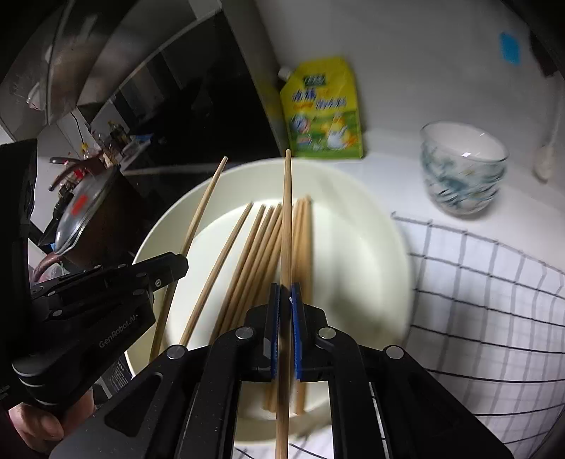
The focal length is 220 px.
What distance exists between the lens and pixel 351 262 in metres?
0.212

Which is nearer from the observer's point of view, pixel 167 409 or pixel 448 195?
pixel 167 409

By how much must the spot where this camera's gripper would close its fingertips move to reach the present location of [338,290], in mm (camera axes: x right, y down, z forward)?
(52, 11, 72)

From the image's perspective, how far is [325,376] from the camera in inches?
2.66

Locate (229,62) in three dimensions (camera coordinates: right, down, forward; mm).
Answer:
(-77, -252, 223)

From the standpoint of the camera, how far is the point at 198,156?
0.441 metres

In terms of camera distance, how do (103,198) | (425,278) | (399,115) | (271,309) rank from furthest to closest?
(399,115)
(103,198)
(425,278)
(271,309)

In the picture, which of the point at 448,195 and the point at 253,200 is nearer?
the point at 448,195

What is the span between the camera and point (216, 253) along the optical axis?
0.270 metres

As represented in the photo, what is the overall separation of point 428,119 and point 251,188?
292 mm

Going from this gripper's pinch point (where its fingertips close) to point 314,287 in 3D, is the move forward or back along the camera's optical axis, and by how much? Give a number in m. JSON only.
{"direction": "forward", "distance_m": 0.081}

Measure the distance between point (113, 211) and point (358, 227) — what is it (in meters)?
0.335

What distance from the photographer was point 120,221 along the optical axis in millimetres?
266

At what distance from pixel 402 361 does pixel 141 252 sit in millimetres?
282

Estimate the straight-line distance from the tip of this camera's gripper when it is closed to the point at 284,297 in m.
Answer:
0.011

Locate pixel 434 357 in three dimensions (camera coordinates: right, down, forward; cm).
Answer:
(14.8, 11.4, 15.1)

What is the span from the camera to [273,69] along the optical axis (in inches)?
10.68

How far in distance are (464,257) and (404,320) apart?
14.8cm

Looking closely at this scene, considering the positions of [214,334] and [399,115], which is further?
[399,115]

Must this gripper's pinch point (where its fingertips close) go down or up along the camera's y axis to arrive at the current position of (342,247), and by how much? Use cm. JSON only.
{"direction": "up", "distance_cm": 2.9}

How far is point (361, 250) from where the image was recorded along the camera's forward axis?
216mm

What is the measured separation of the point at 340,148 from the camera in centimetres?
32.8

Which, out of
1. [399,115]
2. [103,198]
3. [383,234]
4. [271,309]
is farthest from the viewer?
[399,115]

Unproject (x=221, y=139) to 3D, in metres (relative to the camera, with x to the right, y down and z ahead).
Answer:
(-0.117, -0.192, 0.368)

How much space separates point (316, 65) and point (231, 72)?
13.0 centimetres

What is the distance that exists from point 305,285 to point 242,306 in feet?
0.223

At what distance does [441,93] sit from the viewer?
19.3 cm
